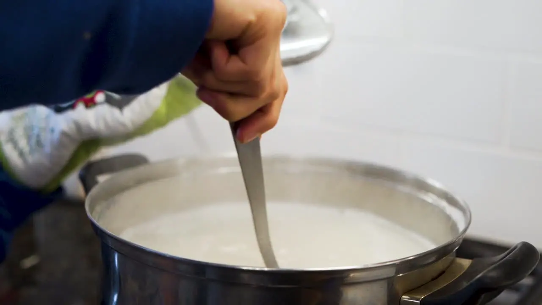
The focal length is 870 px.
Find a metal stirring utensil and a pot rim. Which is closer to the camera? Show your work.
Metal stirring utensil: at (256, 194), depth ≈ 65.3 cm
Pot rim: at (331, 272), depth ≈ 54.8 cm
Compare the depths: 54.8 < 65.3
Answer: pot rim
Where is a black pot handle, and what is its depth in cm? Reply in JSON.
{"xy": [108, 168], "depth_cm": 82.8}
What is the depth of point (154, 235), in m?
0.749
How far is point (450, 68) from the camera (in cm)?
87.6
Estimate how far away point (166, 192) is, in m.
0.774
